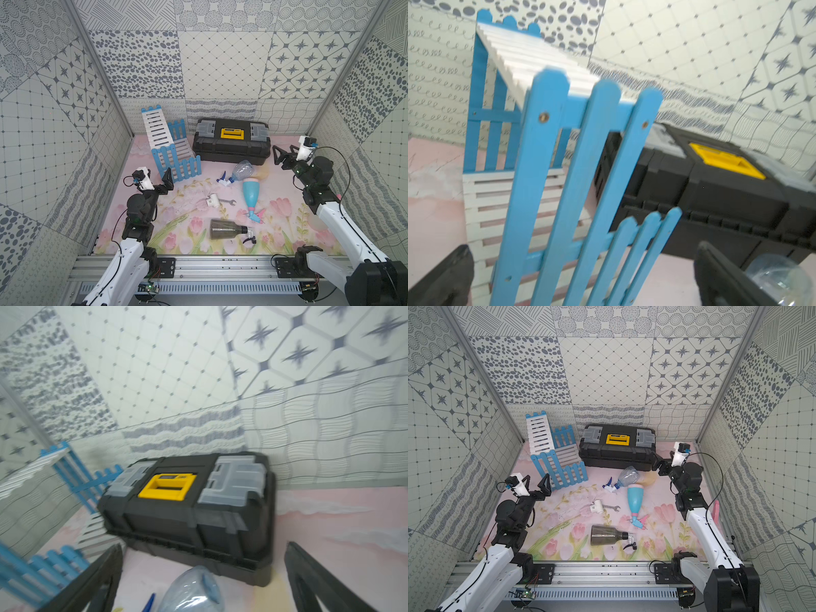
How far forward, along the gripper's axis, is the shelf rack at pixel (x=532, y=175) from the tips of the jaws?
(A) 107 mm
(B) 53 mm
B
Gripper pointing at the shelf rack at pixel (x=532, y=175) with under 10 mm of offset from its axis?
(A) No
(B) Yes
A
